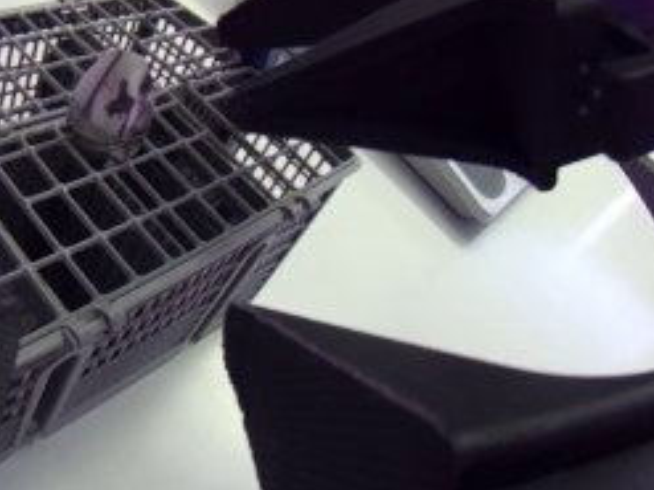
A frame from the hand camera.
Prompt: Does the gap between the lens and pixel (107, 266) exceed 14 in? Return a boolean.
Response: False

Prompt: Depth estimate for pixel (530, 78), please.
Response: About 5.1 in.

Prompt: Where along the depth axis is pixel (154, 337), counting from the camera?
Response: About 9.2 in.

